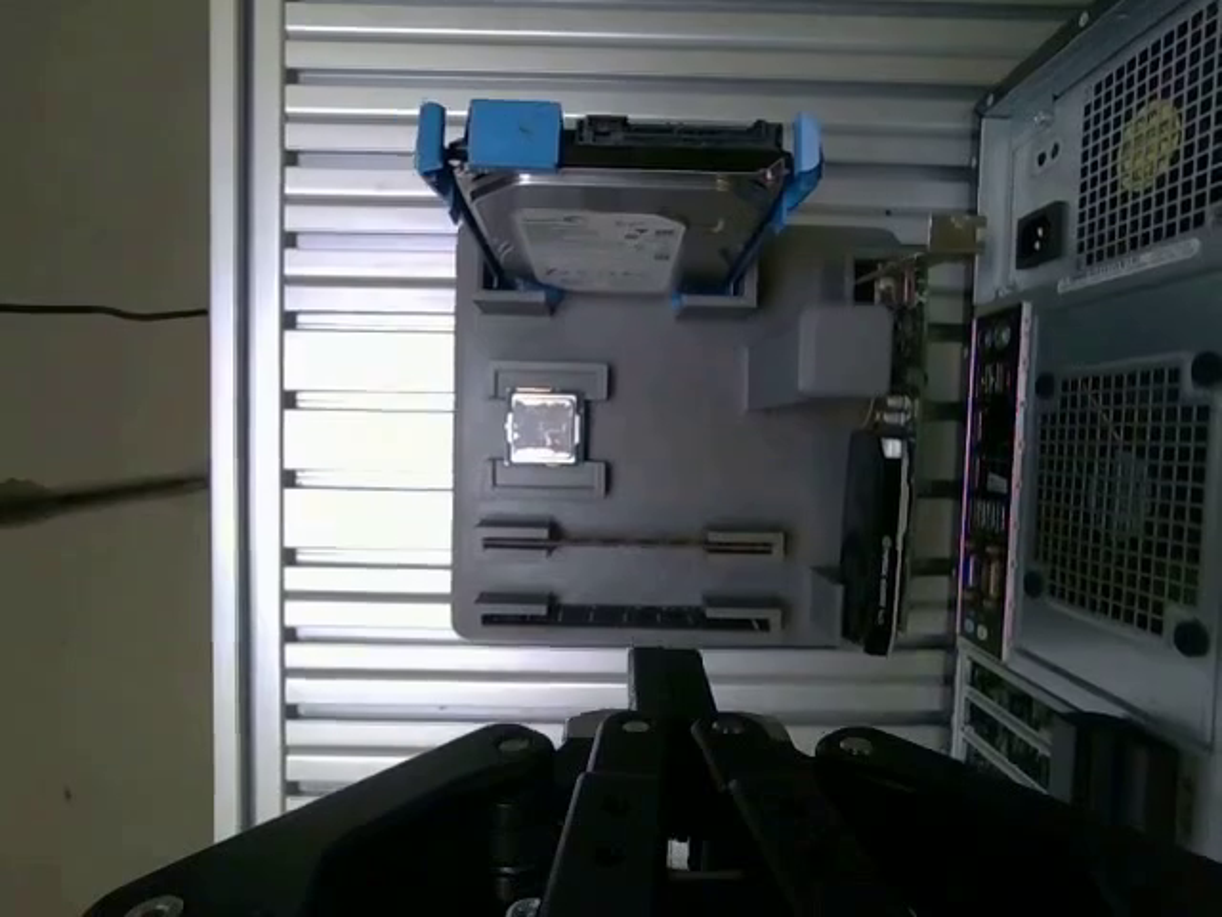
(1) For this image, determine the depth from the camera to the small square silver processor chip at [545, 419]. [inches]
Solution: About 14.0 in.
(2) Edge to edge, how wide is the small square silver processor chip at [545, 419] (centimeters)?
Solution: I'd estimate 3.4 cm.
